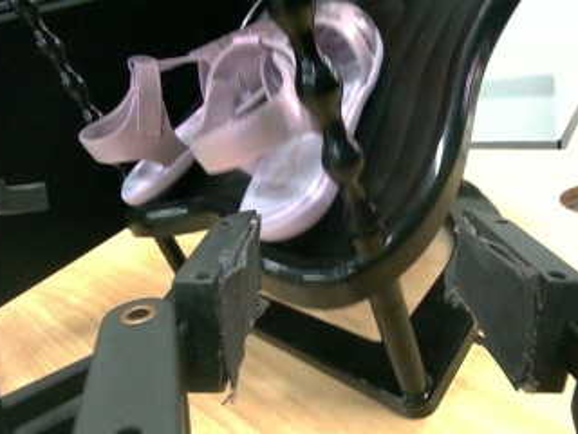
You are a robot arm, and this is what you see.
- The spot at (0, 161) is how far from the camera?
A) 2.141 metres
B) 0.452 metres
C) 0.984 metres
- C
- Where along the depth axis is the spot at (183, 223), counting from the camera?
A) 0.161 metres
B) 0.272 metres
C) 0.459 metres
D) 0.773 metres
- B
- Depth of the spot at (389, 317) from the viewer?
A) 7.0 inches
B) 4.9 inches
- A
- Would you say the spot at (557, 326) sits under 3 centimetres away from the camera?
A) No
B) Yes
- A
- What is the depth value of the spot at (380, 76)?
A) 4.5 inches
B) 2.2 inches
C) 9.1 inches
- C
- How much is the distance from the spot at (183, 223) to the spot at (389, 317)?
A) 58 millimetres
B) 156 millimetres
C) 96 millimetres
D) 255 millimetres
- B
